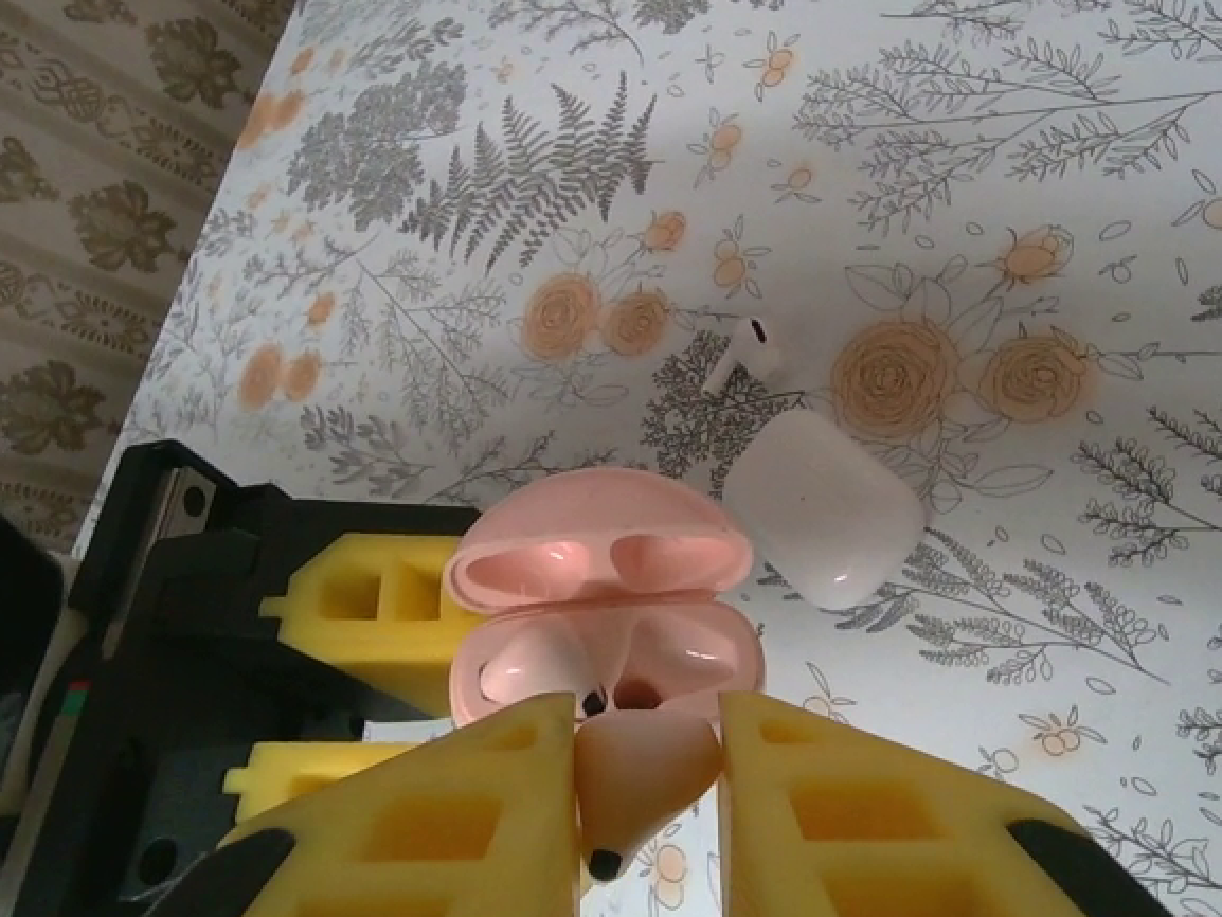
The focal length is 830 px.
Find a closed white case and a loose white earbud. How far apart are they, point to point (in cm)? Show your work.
Closed white case: at (822, 509), depth ≈ 23.9 cm
Loose white earbud: at (761, 348), depth ≈ 27.9 cm
Offset across the image ≈ 5.1 cm
Depth offset = 27.9 − 23.9 = 4.0 cm
Total distance = √(offset across the image² + depth offset²) = √(5.1² + 4.0²) = 6.5 cm
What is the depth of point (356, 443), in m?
0.401
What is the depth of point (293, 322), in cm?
46.6
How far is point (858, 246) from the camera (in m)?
0.283
